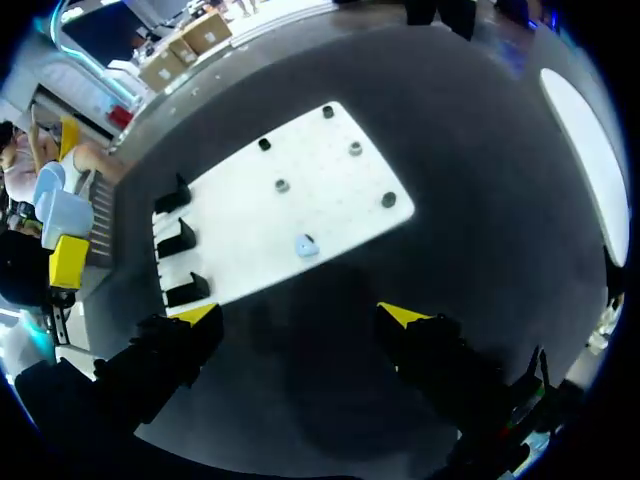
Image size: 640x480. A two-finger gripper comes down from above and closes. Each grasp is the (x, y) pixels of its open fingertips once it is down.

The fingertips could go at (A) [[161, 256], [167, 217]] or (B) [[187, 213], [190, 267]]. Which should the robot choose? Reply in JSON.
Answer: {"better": "B", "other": "misses"}

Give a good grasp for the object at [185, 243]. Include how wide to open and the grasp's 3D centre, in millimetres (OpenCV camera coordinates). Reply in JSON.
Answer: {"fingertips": [[175, 231], [182, 264]], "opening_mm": 45, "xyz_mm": [-152, 17, 217]}

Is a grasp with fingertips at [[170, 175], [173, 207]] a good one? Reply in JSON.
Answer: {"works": false, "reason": "finger_hits_object"}

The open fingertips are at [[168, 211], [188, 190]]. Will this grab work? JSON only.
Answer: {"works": false, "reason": "too_narrow"}

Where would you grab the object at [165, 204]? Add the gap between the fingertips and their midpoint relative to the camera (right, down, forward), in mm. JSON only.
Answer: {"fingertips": [[160, 219], [198, 181]], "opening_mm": 79, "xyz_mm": [-165, -41, 232]}

